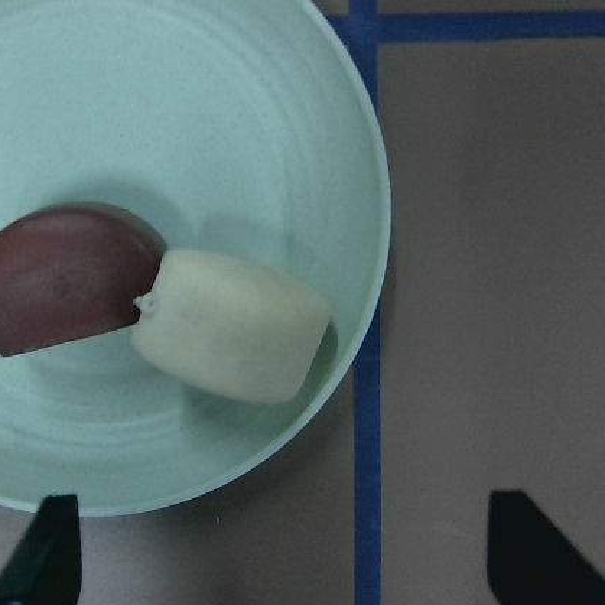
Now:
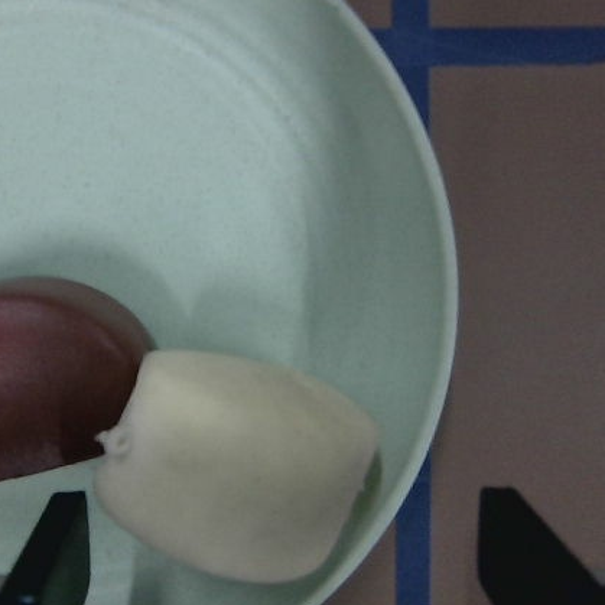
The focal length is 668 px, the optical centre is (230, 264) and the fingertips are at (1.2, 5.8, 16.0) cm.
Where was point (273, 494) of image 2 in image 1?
[253, 336]
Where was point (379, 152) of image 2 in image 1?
[335, 107]
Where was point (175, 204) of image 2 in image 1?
[186, 149]
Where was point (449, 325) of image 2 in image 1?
[384, 233]
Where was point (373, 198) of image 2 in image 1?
[332, 142]
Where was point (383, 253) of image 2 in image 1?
[340, 184]
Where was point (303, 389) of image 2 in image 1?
[276, 274]
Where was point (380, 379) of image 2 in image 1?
[337, 277]
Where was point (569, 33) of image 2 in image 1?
[484, 18]
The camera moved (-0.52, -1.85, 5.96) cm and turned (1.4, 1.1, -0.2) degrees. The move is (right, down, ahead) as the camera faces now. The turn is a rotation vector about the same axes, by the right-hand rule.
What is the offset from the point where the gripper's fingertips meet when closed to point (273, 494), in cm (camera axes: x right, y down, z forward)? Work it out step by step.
Match in image 1: (253, 336)
Lens distortion: small
Without the rotation = (253, 336) rotated by (-1.4, -1.1, 0.2) degrees = (240, 353)
Disparity in y = 353 − 494 = -141 px
Pixels from centre = 353 − 264 = 89 px
Depth = (focal length × move down − pixels from centre × move ahead) ÷ disparity = (668 × (-1.85) − 89 × 5.96) ÷ (-141) = (-1235.8 − 530.44) ÷ (-141) = -1766.24 ÷ (-141) = 12.5 cm
Right of the camera = (x − centre x) × depth ÷ focal length = (273 − 230) × 12.5 ÷ 668 = 0.8 cm
Down from the camera = (y − centre y) × depth ÷ focal length = (494 − 264) × 12.5 ÷ 668 = 4.3 cm
From the fingertips = (right, down, depth) − fingertips = (0.8, 4.3, 12.5) − (1.2, 5.8, 16.0) = (-0.4, -1.5, -3.5) cm
Between the fingers? no
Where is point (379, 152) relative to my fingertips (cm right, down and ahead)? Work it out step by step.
Match in image 1: (335, 107)
Lens distortion: small
Without the rotation = (335, 107) rotated by (-1.4, -1.1, 0.2) degrees = (322, 125)
Disparity in x = 322 − 379 = -57 px
Pixels from centre = 322 − 230 = 92 px
Depth = (focal length × move right − pixels from centre × move ahead) ÷ disparity = (668 × (-0.52) − 92 × 5.96) ÷ (-57) = (-347.36 − 548.32) ÷ (-57) = -895.68 ÷ (-57) = 15.7 cm
Right of the camera = (x − centre x) × depth ÷ focal length = (379 − 230) × 15.7 ÷ 668 = 3.5 cm
Down from the camera = (y − centre y) × depth ÷ focal length = (152 − 264) × 15.7 ÷ 668 = -2.6 cm
From the fingertips = (right, down, depth) − fingertips = (3.5, -2.6, 15.7) − (1.2, 5.8, 16.0) = (2.3, -8.4, -0.3) cm
Between the fingers? no
